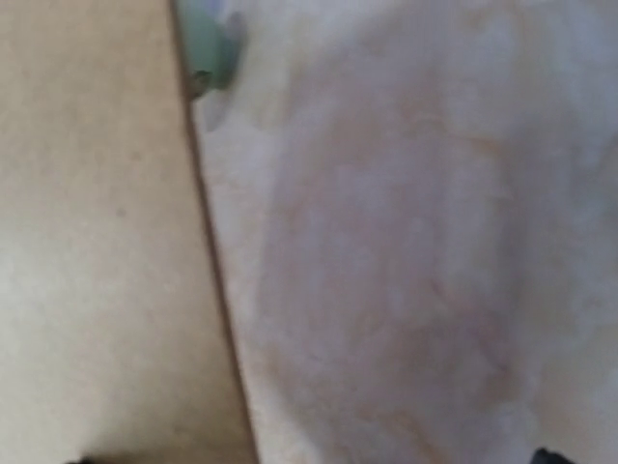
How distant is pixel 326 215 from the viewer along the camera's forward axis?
0.941 ft

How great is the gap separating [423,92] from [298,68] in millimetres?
136

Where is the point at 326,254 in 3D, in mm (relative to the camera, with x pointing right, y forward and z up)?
(13, 284, -13)

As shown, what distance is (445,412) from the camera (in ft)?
0.639

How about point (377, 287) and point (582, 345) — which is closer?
point (582, 345)

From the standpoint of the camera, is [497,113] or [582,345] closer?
[582,345]

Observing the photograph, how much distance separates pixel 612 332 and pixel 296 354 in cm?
19.8

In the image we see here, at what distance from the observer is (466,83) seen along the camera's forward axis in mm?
200

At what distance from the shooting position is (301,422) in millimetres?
290

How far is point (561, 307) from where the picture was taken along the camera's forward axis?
6.12 inches

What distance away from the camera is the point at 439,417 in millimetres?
197

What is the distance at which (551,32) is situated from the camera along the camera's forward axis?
16.4 centimetres

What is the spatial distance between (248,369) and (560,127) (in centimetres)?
27.9

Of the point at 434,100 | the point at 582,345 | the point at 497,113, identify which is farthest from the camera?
the point at 434,100

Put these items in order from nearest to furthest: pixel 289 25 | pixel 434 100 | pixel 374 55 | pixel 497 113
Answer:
1. pixel 497 113
2. pixel 434 100
3. pixel 374 55
4. pixel 289 25

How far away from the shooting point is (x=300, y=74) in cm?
33.1

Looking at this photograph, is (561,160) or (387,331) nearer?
(561,160)

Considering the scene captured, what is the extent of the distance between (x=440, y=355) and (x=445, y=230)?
53 millimetres

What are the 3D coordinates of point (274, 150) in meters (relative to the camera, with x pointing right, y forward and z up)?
(-0.021, 0.355, 0.060)

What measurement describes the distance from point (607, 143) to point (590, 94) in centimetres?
1.9

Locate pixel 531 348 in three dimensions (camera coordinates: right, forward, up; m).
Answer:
(0.081, 0.164, -0.041)

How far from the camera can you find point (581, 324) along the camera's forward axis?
14.8cm

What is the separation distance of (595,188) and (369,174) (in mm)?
125
